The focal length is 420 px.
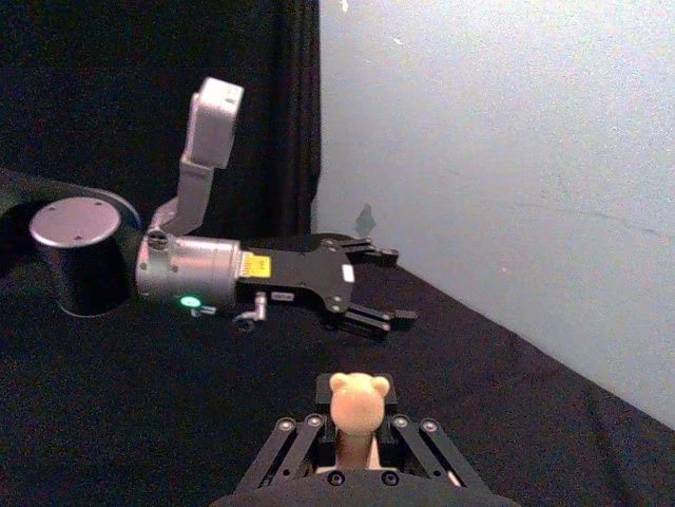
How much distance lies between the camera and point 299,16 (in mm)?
874

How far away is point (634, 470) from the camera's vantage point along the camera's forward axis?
1.131 feet

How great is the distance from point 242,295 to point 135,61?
2.175ft

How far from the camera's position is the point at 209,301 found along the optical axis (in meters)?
0.337

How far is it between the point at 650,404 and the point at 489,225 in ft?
0.878

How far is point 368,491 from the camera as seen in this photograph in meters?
0.093

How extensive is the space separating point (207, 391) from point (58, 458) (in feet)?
0.411

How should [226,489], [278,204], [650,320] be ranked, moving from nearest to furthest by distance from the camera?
1. [226,489]
2. [650,320]
3. [278,204]

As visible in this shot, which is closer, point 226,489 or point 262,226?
point 226,489

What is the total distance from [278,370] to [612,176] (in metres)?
0.402

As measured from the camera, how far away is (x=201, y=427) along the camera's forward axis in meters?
0.356

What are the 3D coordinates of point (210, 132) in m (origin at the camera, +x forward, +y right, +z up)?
(0.243, -0.073, 0.071)

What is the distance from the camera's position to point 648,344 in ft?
1.357

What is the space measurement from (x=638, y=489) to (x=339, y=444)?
0.332 metres

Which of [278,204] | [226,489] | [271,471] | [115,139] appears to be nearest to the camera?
[271,471]

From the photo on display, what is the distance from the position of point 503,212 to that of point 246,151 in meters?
0.599

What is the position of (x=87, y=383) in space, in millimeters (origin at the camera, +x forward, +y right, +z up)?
(393, -237, -124)

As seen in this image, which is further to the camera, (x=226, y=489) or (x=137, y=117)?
(x=137, y=117)

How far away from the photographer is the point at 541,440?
371 mm

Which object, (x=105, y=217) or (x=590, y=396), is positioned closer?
(x=105, y=217)

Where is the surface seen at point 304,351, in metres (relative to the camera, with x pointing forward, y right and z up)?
(0.480, -0.036, -0.112)

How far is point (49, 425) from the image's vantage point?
0.341 metres

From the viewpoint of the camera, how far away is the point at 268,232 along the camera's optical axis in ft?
3.364
